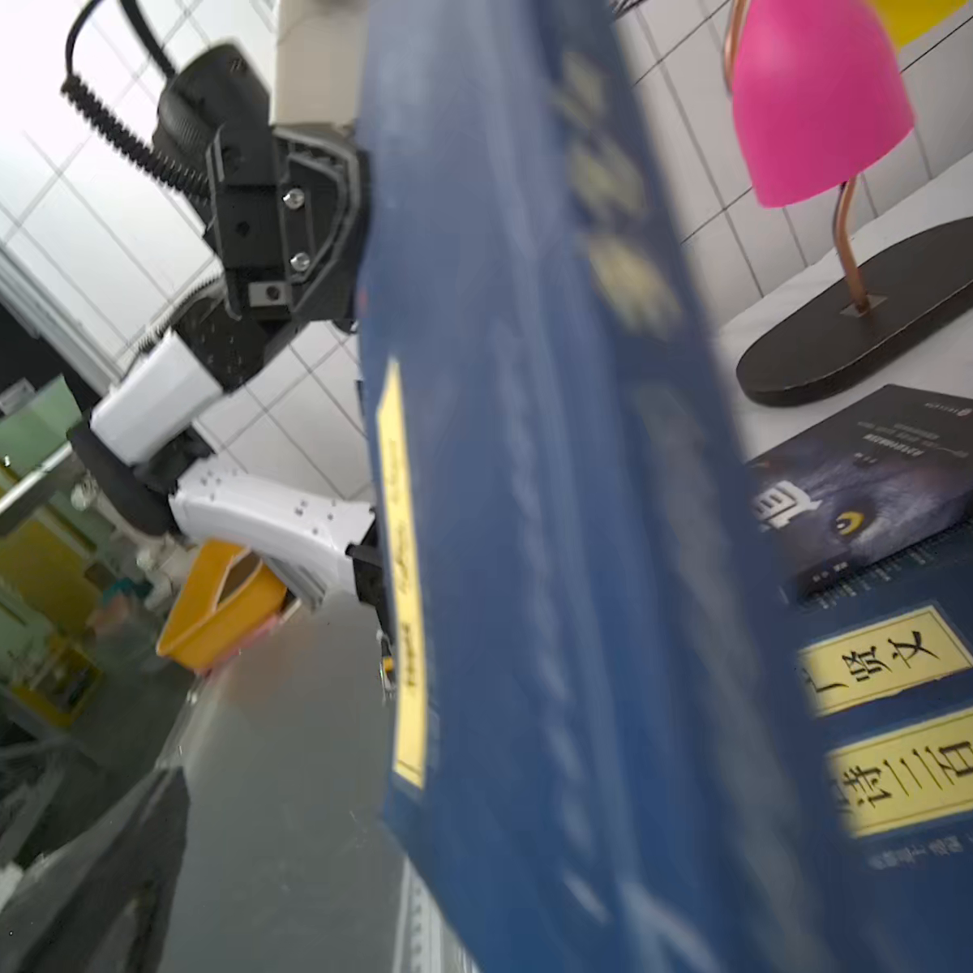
Compared with the fingertips, the black book at (917, 457) sits off to the side by 29.1 cm right.
Along where the gripper points, the separation between its tips and the black book at (917, 457) is 22.9 cm.
